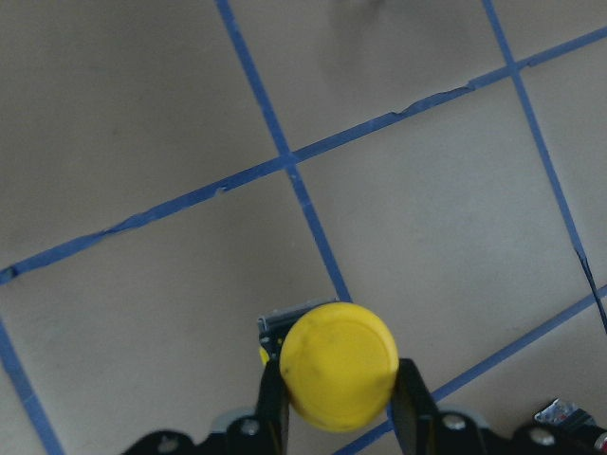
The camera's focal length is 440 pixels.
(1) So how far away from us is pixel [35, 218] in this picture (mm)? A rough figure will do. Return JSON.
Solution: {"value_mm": 312}
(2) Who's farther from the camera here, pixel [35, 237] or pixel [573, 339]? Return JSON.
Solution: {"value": "pixel [573, 339]"}
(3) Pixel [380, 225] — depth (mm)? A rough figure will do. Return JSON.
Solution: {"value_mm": 380}
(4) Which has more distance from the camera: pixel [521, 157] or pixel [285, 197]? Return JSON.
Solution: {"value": "pixel [521, 157]"}
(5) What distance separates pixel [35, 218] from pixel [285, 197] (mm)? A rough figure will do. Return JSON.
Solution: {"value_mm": 182}
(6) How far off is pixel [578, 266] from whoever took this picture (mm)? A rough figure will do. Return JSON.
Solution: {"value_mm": 434}
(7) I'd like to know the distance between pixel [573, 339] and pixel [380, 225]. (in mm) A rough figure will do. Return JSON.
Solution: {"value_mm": 234}
